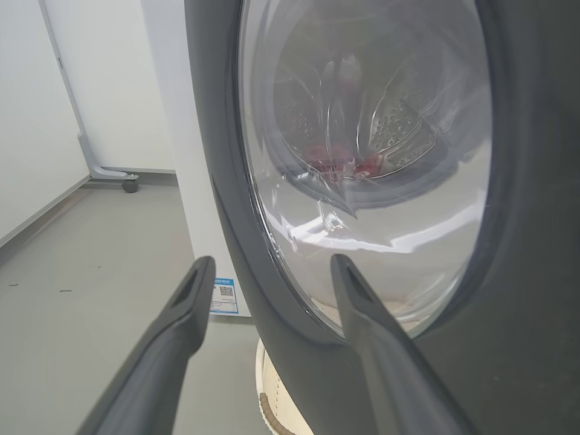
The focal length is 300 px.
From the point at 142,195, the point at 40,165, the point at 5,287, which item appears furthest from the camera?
the point at 142,195

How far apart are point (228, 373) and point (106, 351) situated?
24.4 centimetres

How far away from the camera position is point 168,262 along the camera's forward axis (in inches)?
29.24

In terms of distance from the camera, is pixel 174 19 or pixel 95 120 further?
pixel 95 120

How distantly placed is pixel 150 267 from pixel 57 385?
0.317 meters

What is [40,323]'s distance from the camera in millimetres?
562

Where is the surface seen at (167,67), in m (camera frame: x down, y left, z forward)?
(-0.176, 0.143, 0.339)

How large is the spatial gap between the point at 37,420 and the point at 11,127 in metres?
0.729

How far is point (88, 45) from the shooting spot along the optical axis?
817 mm

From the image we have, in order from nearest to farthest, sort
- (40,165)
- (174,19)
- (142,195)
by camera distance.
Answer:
(174,19) < (40,165) < (142,195)

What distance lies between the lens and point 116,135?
96.6 cm

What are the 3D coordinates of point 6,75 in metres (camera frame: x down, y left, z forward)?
(-0.368, 0.723, 0.686)

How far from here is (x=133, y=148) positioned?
98.8 cm

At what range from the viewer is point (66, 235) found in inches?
32.56

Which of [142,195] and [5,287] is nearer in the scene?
[5,287]

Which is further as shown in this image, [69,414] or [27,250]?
[27,250]

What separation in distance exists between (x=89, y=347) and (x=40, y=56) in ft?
2.692

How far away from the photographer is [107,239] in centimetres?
82.0

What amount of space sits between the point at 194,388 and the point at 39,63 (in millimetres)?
965

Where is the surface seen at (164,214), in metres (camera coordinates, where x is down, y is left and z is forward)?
(-0.008, 0.411, 0.943)

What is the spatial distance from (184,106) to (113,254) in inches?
23.10

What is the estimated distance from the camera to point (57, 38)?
0.810 meters

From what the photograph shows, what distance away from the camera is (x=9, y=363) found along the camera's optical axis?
0.481 metres
